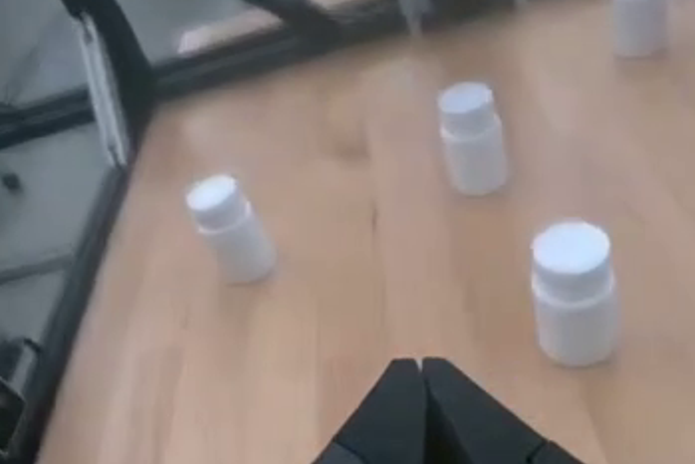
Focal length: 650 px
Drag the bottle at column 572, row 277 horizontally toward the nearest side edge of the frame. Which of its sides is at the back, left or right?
left
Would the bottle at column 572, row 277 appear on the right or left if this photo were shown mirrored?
left
